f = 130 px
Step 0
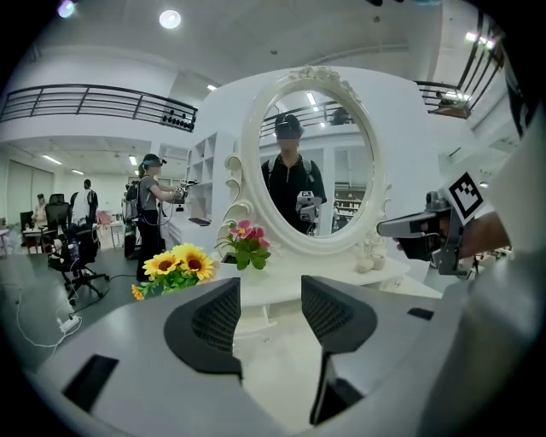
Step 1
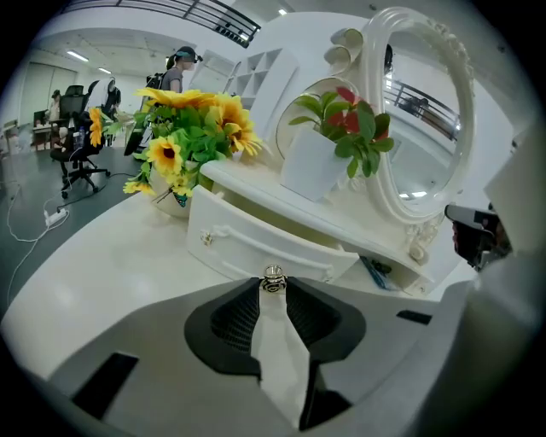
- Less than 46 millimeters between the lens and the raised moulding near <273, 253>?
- no
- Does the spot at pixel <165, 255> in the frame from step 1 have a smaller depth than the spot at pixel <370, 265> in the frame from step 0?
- yes
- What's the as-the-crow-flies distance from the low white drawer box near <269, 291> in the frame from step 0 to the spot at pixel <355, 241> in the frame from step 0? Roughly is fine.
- about 348 millimeters
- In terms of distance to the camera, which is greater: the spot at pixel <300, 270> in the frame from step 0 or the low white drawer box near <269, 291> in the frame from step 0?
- the spot at pixel <300, 270> in the frame from step 0
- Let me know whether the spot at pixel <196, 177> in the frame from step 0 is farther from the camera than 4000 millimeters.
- no
